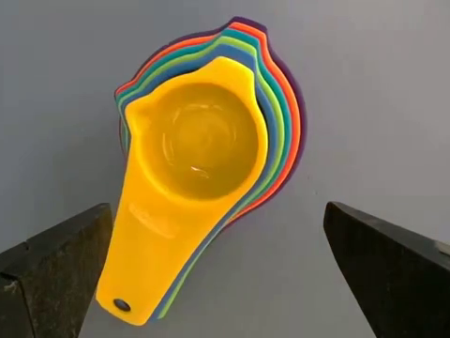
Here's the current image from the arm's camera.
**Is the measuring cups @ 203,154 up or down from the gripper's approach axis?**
Up.

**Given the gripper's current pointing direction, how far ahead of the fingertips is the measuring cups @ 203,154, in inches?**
0.7 inches.

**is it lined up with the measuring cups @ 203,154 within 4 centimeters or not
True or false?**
True.

